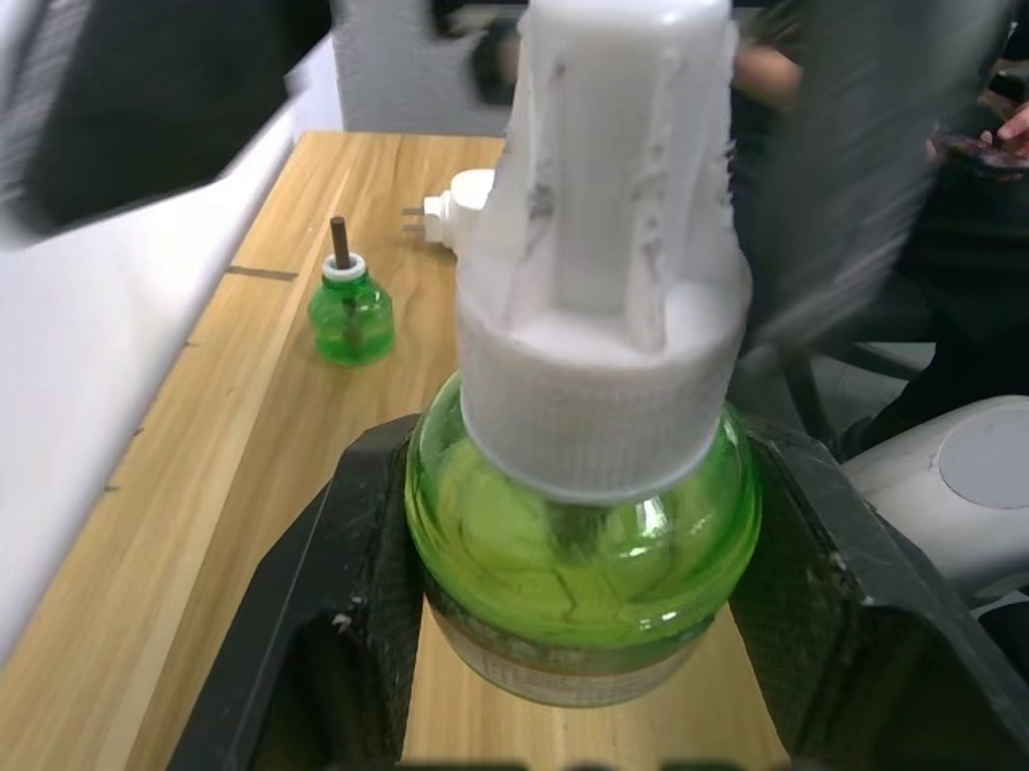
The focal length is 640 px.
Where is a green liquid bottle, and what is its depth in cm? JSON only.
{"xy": [576, 606], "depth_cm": 6.2}
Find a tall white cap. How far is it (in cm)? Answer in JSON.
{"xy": [605, 280], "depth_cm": 5.2}
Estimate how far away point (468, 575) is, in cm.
6.5
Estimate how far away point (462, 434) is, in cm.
6.7
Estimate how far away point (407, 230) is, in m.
0.427
